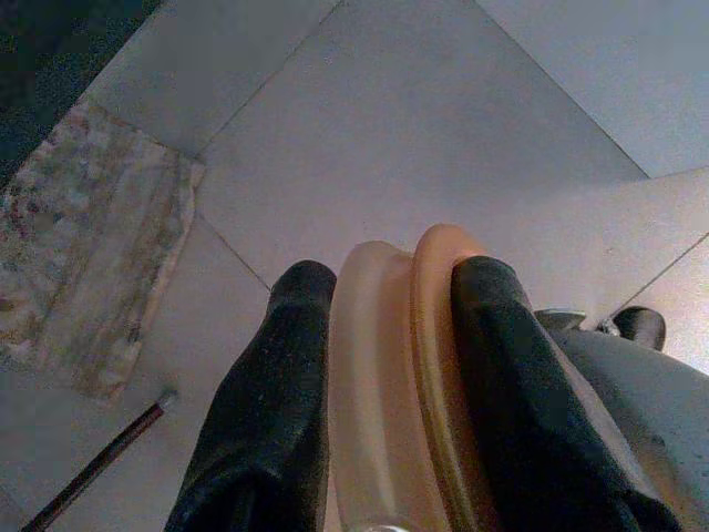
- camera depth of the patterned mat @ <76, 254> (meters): 0.699
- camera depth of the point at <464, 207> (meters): 0.643
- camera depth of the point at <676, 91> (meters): 0.445
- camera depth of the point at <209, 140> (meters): 0.673
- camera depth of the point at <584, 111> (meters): 0.607
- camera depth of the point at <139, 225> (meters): 0.689
